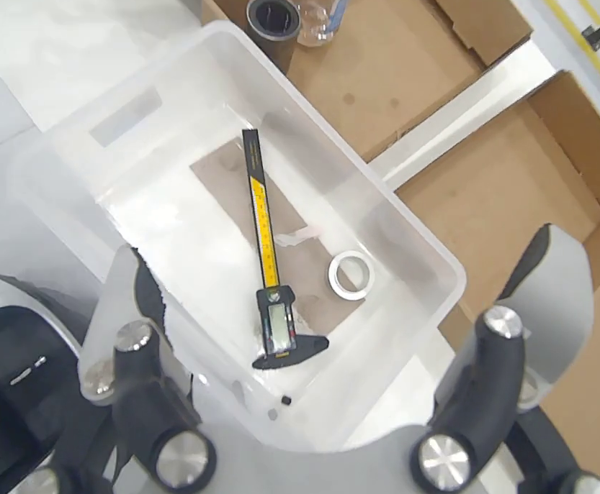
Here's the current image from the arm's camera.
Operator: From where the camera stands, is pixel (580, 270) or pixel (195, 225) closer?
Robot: pixel (580, 270)
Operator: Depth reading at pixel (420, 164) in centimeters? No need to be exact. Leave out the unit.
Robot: 39
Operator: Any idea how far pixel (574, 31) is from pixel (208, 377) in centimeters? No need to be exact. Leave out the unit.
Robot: 241
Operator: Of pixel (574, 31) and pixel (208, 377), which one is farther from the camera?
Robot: pixel (574, 31)
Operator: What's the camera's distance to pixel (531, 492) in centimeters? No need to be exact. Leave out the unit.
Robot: 7
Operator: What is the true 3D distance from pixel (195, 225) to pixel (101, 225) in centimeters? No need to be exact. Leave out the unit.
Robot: 8
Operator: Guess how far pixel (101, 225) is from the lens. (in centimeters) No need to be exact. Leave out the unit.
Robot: 31
